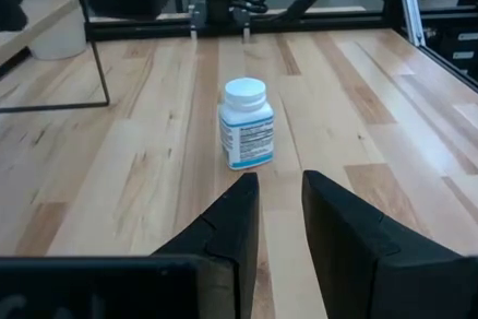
<question>the white bottle near 247,115 how wide
Answer in cm. Roughly is fine.</question>
<answer>5 cm</answer>
<question>How far does the white bottle near 247,115 extend at its longest? Answer in cm. Roughly is fine.</question>
<answer>9 cm</answer>
